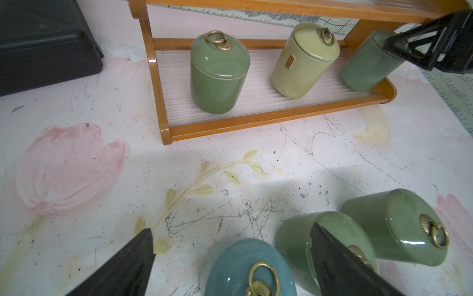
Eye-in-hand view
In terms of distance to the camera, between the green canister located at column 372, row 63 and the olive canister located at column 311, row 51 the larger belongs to the green canister.
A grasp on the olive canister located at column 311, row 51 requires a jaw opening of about 7.4 cm.
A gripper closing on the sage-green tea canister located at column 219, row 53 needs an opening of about 7.0 cm.
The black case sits 20.1 cm from the camera.
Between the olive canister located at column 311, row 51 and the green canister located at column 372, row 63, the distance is 17.7 cm.
